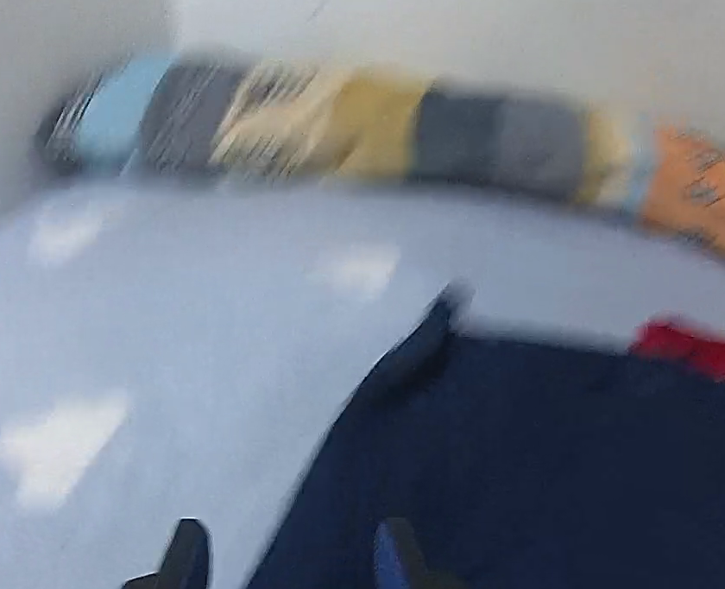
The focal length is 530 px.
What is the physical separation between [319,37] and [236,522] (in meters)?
1.030

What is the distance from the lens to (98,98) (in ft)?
2.353

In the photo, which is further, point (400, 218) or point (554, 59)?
point (554, 59)

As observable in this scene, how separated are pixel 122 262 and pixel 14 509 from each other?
0.326 meters

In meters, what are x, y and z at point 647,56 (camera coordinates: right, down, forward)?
(0.582, -0.504, 0.892)

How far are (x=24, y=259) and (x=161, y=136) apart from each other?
0.833 feet

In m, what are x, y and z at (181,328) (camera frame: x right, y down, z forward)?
(-0.144, 0.025, 0.408)

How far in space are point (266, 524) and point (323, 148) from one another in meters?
0.509

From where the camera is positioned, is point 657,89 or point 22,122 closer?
point 22,122

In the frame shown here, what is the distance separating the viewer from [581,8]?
2.909 ft

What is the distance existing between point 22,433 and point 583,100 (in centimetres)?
108.1

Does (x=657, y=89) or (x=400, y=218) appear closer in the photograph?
(x=400, y=218)

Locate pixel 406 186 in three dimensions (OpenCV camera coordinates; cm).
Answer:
(5.7, -13.6, 66.1)

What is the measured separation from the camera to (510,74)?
990 millimetres

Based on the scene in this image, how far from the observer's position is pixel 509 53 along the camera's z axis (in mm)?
969

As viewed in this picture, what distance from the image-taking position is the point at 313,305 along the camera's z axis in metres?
0.441

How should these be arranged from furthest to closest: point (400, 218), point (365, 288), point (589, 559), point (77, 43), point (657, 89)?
point (657, 89) > point (77, 43) > point (400, 218) > point (365, 288) > point (589, 559)

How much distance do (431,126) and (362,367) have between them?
1.241 feet

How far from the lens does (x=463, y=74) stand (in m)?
1.013

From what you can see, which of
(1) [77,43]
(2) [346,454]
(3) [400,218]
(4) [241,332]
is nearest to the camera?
(2) [346,454]

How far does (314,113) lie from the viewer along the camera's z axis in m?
0.663

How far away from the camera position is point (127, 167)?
27.80 inches

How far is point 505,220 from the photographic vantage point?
63.0cm
